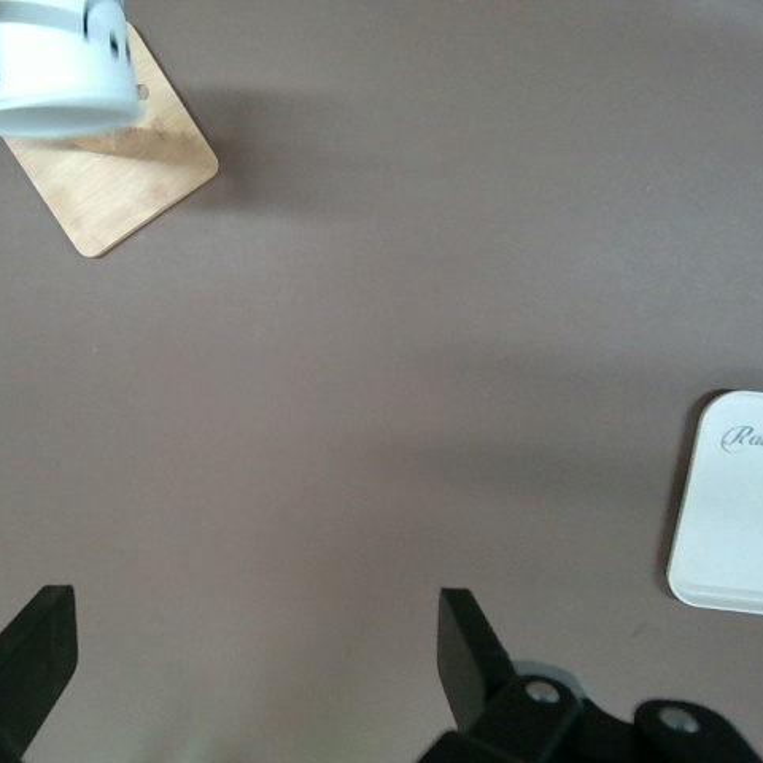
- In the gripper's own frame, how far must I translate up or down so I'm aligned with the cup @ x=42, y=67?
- Up 0.198 metres
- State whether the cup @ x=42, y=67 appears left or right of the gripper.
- Left
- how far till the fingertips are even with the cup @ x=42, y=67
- Roughly 0.132 metres
